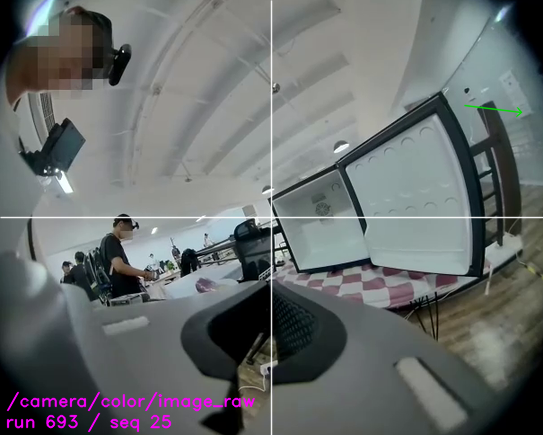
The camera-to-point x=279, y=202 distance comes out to 79.4 centimetres.
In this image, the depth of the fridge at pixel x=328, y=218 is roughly 83.6 centimetres.
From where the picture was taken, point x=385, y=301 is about 32.8 centimetres away.
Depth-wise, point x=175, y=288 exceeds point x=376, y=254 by 90.1 centimetres.
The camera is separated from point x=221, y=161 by 431.9 centimetres.
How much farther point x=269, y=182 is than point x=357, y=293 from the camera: 583.3 centimetres.
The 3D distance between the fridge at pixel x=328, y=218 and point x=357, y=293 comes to 49.5 centimetres.
